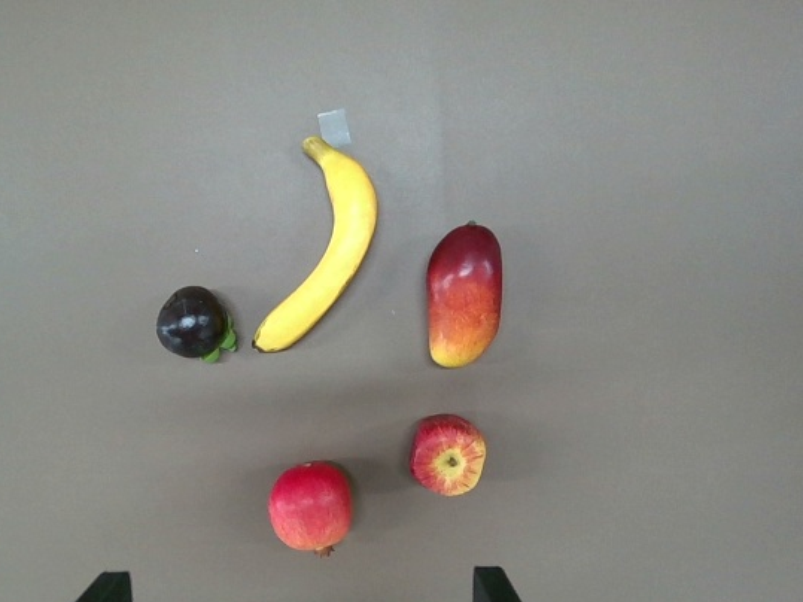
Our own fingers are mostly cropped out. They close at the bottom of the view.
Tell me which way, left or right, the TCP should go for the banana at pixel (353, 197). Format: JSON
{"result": "right"}
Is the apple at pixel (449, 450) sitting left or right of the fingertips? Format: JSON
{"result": "right"}
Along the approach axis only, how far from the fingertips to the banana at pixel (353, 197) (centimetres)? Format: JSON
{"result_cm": 33.3}
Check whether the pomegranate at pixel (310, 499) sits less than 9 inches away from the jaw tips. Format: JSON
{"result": false}
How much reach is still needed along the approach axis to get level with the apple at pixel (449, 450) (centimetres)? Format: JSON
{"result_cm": 32.2}
